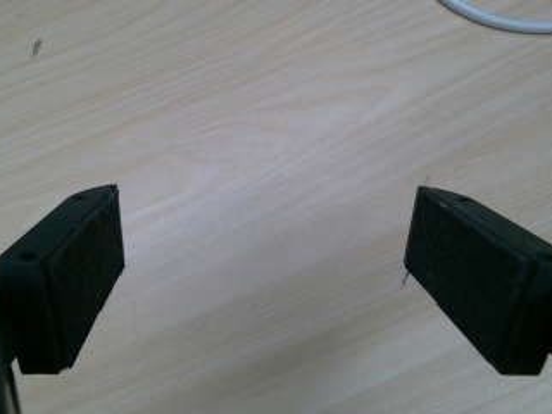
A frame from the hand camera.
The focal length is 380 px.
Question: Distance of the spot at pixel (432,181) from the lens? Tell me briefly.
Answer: It's 20.1 centimeters away.

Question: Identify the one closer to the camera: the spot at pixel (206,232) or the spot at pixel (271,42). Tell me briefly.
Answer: The spot at pixel (206,232), it seems.

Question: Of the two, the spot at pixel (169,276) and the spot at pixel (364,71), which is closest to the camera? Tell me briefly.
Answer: It looks like the spot at pixel (169,276) is nearer.

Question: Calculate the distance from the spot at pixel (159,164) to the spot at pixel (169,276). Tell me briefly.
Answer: Looks like 6.6 centimeters.

